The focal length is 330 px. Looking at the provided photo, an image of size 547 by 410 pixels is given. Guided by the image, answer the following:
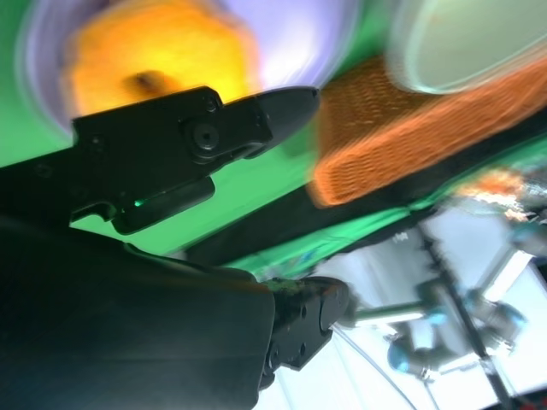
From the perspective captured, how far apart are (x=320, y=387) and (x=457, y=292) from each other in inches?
52.47

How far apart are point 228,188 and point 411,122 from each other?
26.3cm

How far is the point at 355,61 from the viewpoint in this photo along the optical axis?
305 mm

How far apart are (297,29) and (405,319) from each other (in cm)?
132.8

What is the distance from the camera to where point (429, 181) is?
0.82 metres

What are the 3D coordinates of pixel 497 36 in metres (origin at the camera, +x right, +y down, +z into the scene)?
(0.154, -0.117, 0.230)

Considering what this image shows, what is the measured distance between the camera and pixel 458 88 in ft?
0.76

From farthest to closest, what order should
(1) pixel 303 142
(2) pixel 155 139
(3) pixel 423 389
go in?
(3) pixel 423 389 > (1) pixel 303 142 > (2) pixel 155 139

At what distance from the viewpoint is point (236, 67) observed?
237 mm

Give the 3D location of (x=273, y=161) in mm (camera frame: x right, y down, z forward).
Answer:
(-5, -56, 443)

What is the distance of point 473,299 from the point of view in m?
1.48

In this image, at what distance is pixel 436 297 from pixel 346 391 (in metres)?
0.86

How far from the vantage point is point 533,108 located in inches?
15.73

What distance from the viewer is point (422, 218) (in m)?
1.18

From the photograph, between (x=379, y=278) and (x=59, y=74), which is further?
(x=379, y=278)

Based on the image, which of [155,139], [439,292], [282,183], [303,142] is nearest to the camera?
[155,139]

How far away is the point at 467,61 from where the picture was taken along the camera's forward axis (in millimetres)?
228

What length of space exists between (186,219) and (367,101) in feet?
1.05

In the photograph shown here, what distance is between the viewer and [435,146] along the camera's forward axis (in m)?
0.43

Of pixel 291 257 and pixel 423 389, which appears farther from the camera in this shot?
pixel 423 389

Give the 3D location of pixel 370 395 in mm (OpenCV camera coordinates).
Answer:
(501, 1032, 1777)

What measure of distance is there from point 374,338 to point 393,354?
0.656 ft

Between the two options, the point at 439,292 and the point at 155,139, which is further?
the point at 439,292
